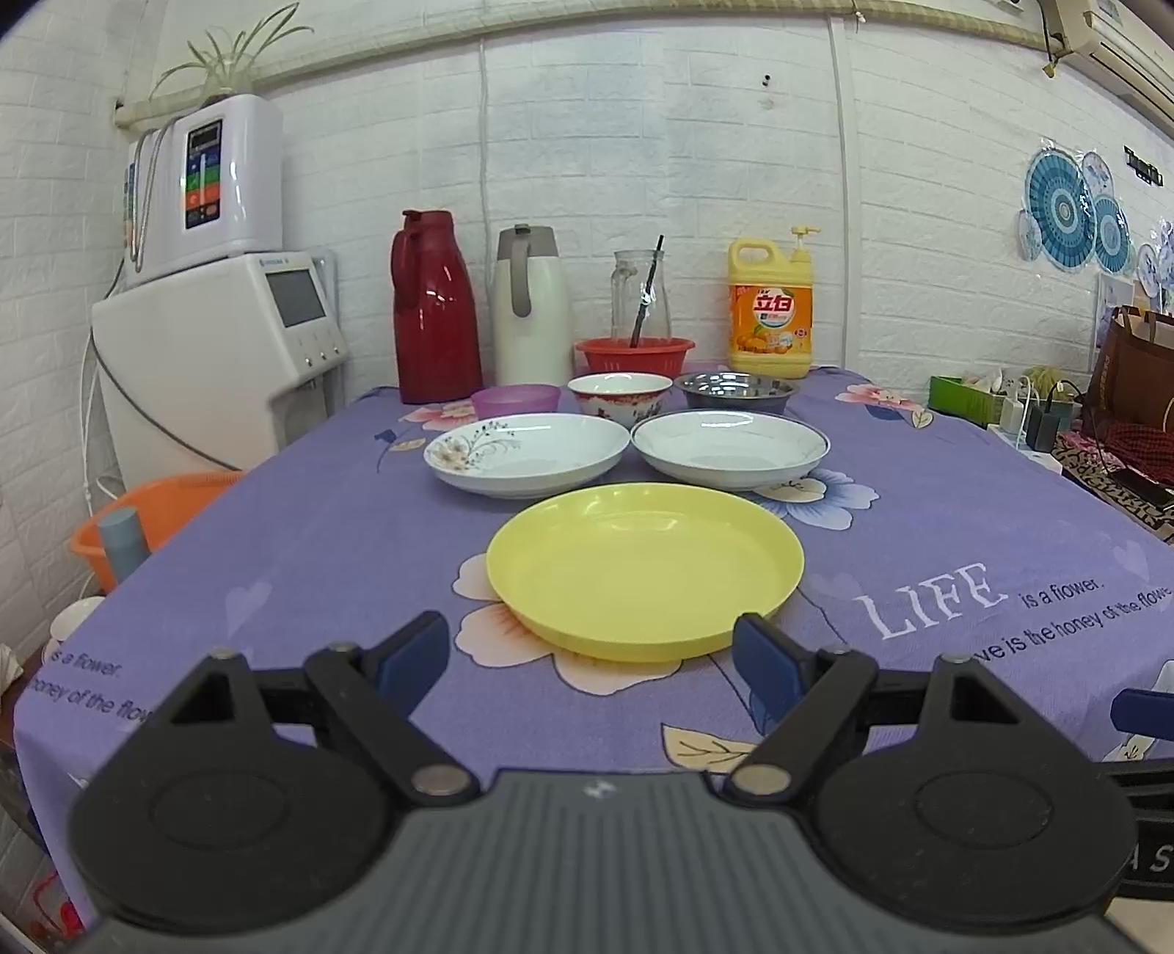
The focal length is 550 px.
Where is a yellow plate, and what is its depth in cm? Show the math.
Position in the image: (647, 569)
Endpoints: (487, 573), (802, 573)
Apparent span = 802 - 487 = 315 px
Physical span ≈ 17.2 cm
Depth = focal length * physical span / apparent span = 550 * 17.2 / 315 = 30.0 cm
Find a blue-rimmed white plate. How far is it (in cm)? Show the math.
Position in the image: (730, 448)
Endpoints: (632, 442), (822, 458)
Apparent span = sqrt((822 - 632)^2 + (458 - 442)^2) = 191 px
Physical span ≈ 16.8 cm
Depth = focal length * physical span / apparent span = 550 * 16.8 / 191 = 48.4 cm
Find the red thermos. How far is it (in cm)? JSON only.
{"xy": [434, 307], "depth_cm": 76.2}
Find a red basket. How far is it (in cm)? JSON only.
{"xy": [635, 352], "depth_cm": 76.7}
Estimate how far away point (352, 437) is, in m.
0.619
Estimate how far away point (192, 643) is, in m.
0.245
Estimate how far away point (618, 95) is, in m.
0.786
